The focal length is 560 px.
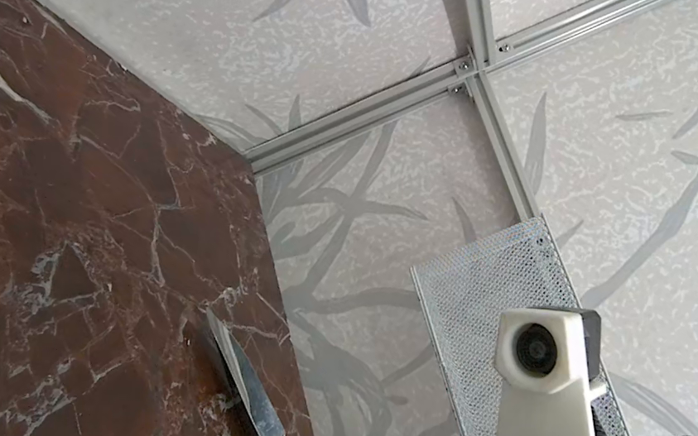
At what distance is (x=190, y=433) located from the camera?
1.627 ft

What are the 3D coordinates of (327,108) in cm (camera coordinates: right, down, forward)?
(-2.7, -15.5, 86.3)

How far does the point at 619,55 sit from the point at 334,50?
41.4cm

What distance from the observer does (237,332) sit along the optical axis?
64.0 cm

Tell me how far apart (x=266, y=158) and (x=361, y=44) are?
0.782 feet

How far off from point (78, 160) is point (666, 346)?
0.687m

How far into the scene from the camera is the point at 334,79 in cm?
80.6

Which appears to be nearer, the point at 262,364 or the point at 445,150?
the point at 262,364

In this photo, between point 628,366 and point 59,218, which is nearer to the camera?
point 59,218

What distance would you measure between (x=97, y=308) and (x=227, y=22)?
0.346 metres

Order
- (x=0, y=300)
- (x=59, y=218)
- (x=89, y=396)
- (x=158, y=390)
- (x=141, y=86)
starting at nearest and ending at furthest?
1. (x=0, y=300)
2. (x=89, y=396)
3. (x=59, y=218)
4. (x=158, y=390)
5. (x=141, y=86)

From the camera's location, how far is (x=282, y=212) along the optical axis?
2.907 ft

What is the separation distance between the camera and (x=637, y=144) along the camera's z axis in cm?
74.4

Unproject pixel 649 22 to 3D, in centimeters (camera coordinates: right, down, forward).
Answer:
(44.3, -26.8, 77.8)

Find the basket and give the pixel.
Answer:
(486, 323)

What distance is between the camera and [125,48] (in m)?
0.628

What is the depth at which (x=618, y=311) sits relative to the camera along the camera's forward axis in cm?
70.2

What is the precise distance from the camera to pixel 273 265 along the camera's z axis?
2.659ft
